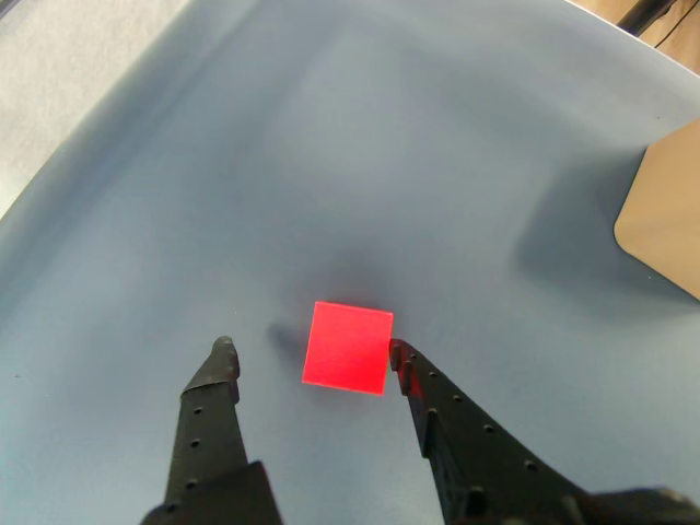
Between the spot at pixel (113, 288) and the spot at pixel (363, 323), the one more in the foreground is the spot at pixel (363, 323).
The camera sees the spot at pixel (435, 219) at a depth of 0.164 m.
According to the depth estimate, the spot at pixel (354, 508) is 0.140 m from the camera.
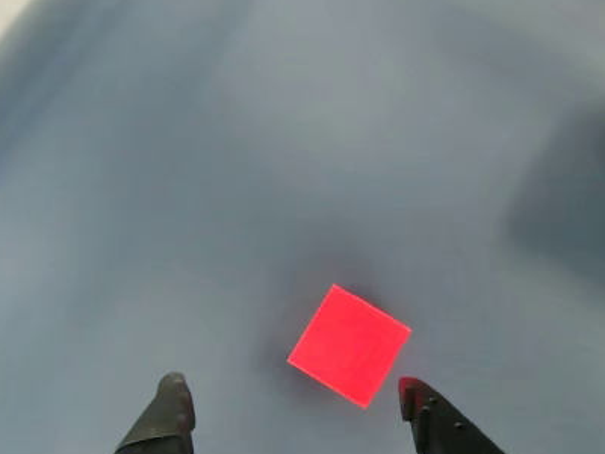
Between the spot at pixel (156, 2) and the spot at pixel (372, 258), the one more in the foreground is the spot at pixel (372, 258).
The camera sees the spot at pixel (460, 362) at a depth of 0.175 m.
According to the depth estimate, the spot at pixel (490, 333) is 0.179 m from the camera.
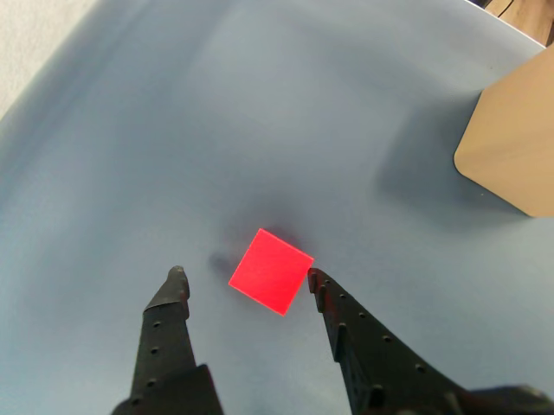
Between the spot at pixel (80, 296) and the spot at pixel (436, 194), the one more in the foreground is the spot at pixel (80, 296).
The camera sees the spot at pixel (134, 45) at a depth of 0.169 m.
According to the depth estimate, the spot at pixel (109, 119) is 0.162 m from the camera.
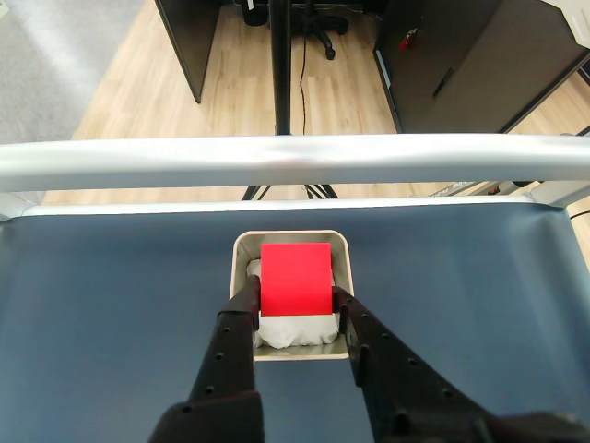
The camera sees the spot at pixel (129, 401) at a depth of 0.187 m.
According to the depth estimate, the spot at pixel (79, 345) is 0.200 m from the camera.
